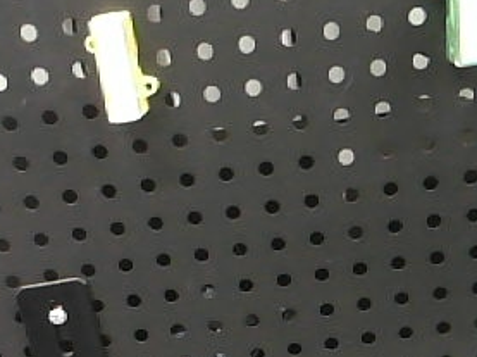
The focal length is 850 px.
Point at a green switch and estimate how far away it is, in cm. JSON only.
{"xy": [469, 7], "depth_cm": 29.9}
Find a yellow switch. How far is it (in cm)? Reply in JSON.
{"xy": [123, 66], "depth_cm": 30.8}
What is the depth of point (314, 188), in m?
0.34
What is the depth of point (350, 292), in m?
0.35
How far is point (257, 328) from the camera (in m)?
0.36
